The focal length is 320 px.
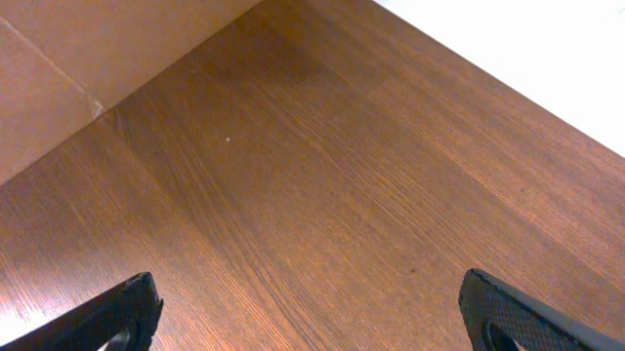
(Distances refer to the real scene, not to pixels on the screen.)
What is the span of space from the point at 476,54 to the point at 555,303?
12.77 inches

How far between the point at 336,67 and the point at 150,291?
424mm

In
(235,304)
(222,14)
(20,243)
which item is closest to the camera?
(235,304)

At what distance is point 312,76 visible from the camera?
45.7cm

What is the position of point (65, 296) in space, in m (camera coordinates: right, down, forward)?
(-0.276, 0.135, 0.349)

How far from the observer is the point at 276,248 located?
361mm

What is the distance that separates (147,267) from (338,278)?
0.708 ft

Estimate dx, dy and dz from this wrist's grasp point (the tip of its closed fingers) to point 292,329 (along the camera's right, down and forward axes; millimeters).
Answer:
(-21, 125, 232)

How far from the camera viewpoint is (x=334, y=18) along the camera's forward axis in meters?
0.501

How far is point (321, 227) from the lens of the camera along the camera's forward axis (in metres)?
0.368

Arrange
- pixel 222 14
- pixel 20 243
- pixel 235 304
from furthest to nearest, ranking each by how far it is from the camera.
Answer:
pixel 222 14 > pixel 20 243 > pixel 235 304

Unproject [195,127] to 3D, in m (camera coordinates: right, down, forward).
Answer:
(-0.160, -0.067, 0.430)

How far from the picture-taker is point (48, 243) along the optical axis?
37.5 centimetres

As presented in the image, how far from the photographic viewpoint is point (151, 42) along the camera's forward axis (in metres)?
0.431

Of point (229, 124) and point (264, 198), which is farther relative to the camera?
point (229, 124)

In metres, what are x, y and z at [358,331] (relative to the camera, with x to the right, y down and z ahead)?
(0.046, 0.159, 0.324)

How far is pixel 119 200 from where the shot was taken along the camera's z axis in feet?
1.287

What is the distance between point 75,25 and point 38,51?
0.047 m

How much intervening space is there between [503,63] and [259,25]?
1.181ft

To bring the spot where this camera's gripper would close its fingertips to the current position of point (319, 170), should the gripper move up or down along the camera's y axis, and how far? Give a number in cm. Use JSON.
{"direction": "up", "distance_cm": 4.1}

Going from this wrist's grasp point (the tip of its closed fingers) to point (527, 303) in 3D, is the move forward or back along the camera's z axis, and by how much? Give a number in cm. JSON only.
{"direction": "back", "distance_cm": 2.5}

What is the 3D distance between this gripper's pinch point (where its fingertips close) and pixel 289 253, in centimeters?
27.0

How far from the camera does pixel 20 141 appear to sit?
15.33 inches

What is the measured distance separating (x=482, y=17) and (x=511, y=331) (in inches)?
17.02

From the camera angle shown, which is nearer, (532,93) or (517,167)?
(517,167)

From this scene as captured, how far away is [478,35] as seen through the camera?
16.43 inches

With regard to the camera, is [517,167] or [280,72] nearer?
[517,167]
